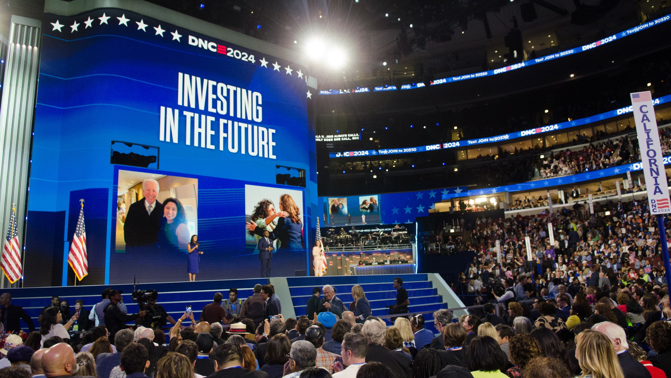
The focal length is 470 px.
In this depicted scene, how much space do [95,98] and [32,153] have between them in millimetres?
2595

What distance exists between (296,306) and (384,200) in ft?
81.8

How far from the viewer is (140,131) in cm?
1593

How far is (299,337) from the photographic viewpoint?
5973 mm

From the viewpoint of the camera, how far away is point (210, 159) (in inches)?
689

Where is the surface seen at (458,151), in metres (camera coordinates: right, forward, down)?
(11.38, 43.16, -3.45)

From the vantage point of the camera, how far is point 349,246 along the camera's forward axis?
28.0 m

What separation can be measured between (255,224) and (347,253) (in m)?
10.8

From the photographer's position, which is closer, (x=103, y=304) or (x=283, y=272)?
(x=103, y=304)

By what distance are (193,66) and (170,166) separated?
397 cm

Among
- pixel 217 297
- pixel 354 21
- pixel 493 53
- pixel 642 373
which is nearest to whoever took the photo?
pixel 642 373

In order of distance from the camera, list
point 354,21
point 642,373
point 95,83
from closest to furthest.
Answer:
point 642,373
point 95,83
point 354,21

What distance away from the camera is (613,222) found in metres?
23.6

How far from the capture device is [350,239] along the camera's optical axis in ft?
94.8

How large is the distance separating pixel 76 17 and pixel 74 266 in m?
8.53

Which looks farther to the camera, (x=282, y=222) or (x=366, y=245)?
(x=366, y=245)

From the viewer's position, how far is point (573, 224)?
968 inches

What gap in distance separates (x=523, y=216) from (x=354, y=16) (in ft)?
59.3

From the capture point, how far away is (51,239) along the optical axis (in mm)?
14617

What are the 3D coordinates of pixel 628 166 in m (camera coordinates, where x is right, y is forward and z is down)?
(18.25, 29.06, -1.40)

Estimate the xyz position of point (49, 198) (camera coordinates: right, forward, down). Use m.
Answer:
(-9.10, 14.83, 0.30)

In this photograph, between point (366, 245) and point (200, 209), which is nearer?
point (200, 209)

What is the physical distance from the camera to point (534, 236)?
26.6 m
